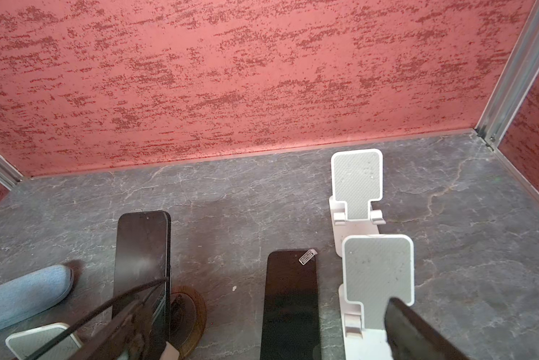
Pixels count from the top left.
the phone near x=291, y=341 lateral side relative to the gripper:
Right
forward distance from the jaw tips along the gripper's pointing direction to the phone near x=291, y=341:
5 in
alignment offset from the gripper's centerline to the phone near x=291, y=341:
Right by 1 in, down by 8 in
